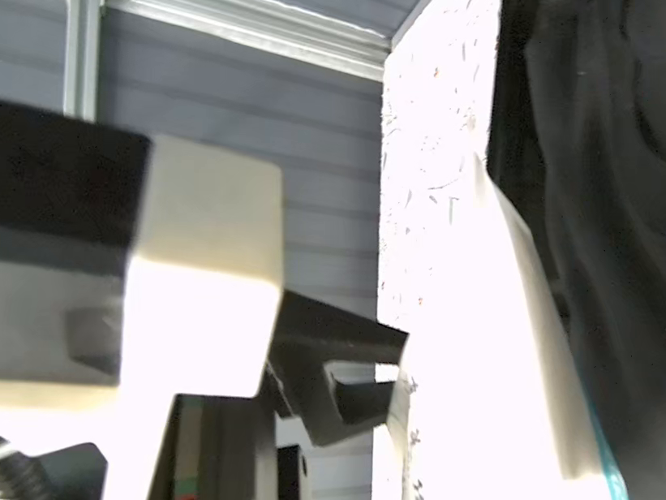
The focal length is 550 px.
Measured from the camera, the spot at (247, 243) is 3.4 in away.
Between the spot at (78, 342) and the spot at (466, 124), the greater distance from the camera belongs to the spot at (466, 124).
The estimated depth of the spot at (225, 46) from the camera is 33.7 in.
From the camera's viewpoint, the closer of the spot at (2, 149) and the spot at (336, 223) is the spot at (2, 149).
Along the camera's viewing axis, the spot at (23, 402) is 3.7 in out.
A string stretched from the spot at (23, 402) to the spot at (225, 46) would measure 32.0 in.
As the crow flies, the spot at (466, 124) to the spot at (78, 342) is 21.1 in.
